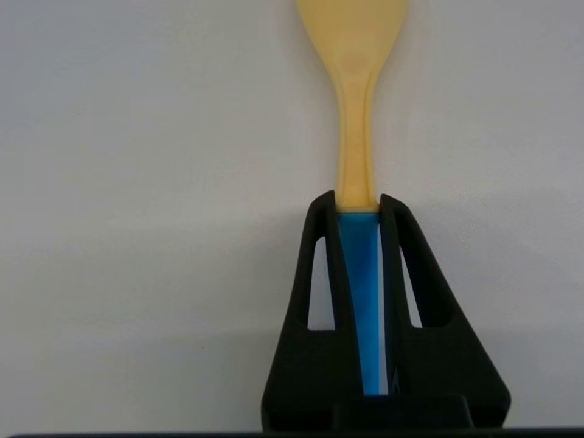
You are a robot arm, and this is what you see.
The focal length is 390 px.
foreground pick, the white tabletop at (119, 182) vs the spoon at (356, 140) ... spoon
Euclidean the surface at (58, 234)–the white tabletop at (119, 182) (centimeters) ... 3.1
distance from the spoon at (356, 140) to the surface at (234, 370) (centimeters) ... 9.3
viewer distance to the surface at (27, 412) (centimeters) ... 15.6
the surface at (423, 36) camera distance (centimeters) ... 14.7
